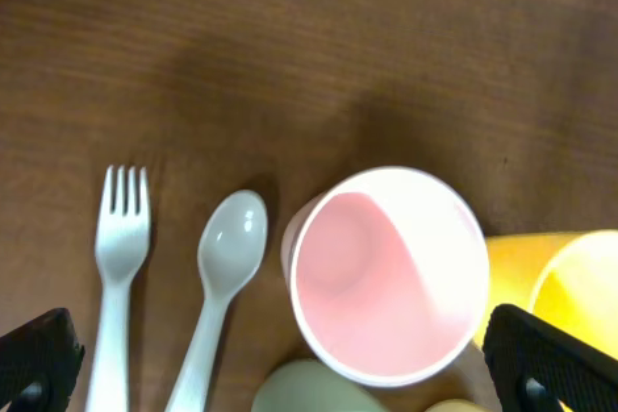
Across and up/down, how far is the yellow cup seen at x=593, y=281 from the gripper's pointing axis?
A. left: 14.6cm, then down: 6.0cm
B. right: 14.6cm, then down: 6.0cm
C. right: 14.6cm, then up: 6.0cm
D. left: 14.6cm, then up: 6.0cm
B
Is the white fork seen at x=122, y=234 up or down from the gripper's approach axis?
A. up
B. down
B
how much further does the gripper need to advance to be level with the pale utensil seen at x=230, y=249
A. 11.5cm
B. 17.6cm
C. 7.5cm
A
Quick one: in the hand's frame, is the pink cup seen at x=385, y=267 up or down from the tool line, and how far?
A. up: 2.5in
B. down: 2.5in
B
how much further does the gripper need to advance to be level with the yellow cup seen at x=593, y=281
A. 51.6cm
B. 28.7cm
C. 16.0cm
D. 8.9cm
D
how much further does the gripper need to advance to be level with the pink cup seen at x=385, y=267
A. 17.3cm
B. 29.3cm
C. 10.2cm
C
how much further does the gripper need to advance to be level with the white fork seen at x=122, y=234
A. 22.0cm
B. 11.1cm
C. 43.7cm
B
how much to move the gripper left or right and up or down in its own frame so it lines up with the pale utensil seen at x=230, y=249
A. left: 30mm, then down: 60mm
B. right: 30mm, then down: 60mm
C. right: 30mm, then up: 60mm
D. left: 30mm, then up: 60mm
A
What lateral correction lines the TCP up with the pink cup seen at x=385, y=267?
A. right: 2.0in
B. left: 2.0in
A
